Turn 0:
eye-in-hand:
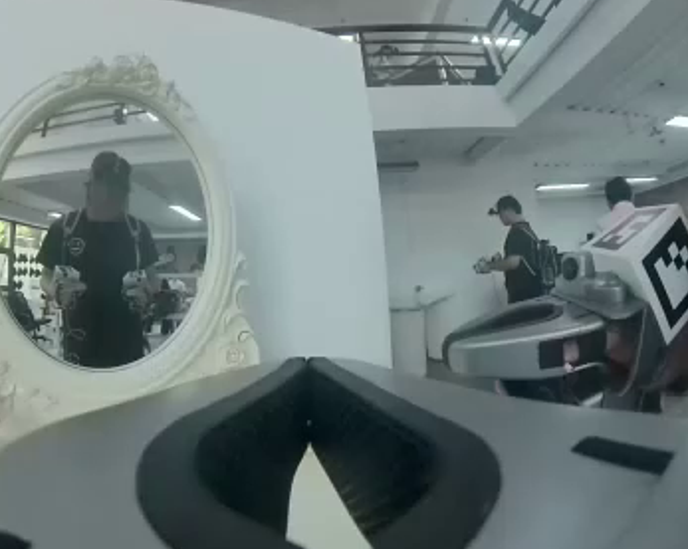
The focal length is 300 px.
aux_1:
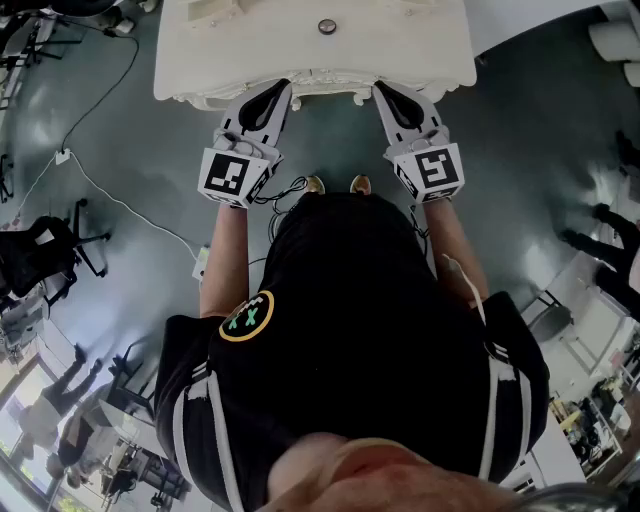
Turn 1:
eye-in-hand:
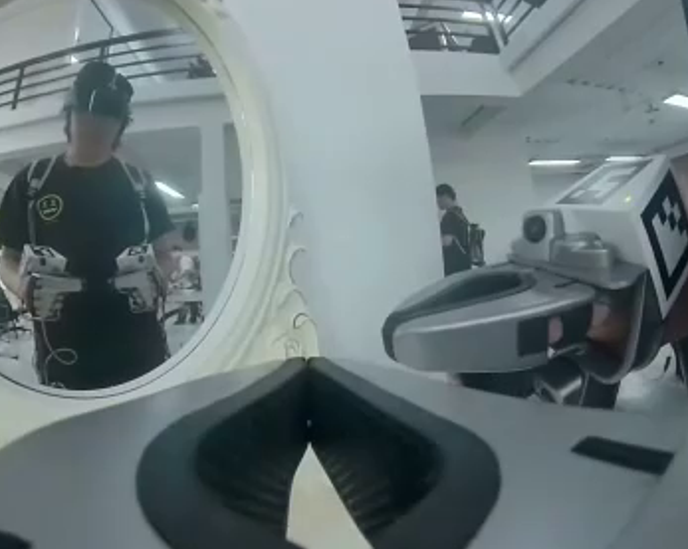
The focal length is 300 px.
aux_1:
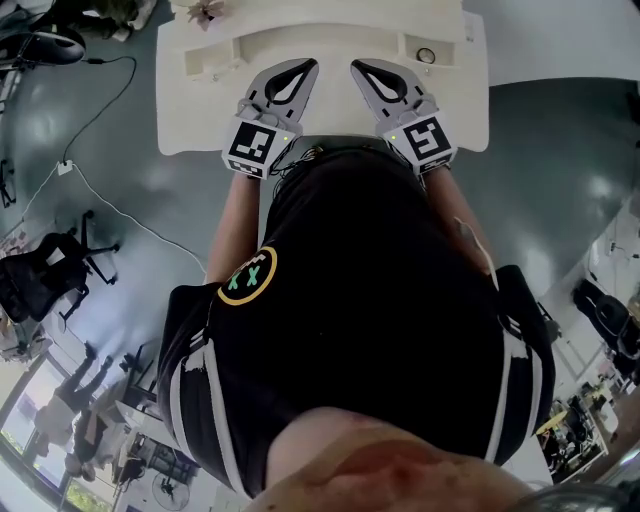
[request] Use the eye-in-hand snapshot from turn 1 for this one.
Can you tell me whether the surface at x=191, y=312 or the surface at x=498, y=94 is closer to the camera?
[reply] surface at x=191, y=312
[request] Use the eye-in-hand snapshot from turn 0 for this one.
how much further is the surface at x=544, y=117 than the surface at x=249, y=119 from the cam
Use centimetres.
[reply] 173.3
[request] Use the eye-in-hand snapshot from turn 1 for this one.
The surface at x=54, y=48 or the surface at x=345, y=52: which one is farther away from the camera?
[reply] surface at x=345, y=52
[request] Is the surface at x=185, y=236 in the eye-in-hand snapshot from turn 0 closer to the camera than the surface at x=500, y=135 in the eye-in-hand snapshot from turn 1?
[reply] yes
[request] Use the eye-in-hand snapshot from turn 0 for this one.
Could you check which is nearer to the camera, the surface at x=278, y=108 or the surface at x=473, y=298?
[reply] surface at x=278, y=108
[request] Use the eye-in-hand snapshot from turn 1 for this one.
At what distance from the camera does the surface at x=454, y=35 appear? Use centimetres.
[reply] 262.7
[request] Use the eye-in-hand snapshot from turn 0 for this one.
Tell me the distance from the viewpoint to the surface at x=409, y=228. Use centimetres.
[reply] 390.2
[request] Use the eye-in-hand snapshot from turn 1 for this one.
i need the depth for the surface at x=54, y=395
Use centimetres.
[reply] 23.3
